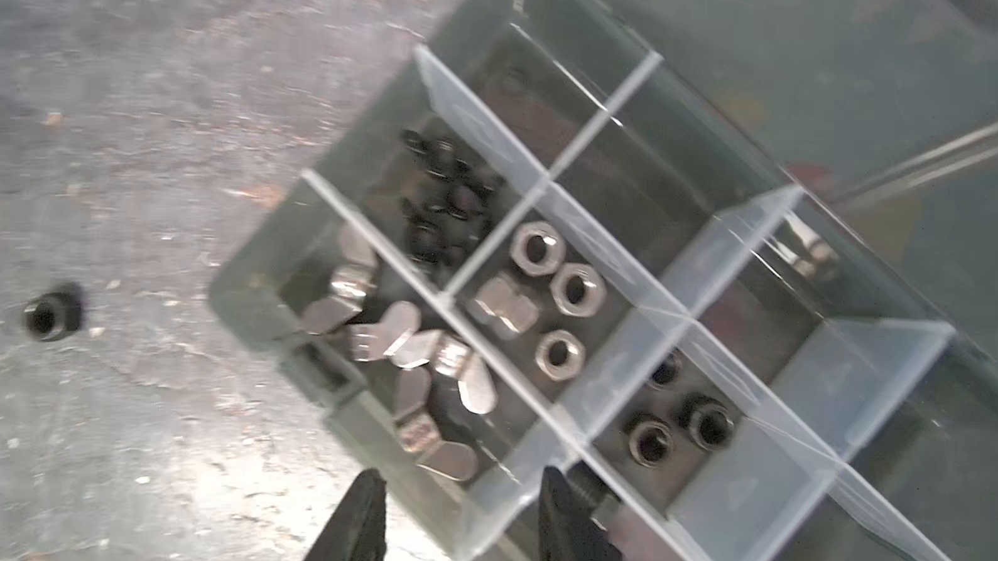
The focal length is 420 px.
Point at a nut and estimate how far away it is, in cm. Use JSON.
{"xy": [537, 250], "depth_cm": 21.5}
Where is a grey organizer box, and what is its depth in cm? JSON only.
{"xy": [750, 488], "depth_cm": 17.8}
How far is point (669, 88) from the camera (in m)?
0.18
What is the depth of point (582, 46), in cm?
20.2
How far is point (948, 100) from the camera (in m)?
0.22
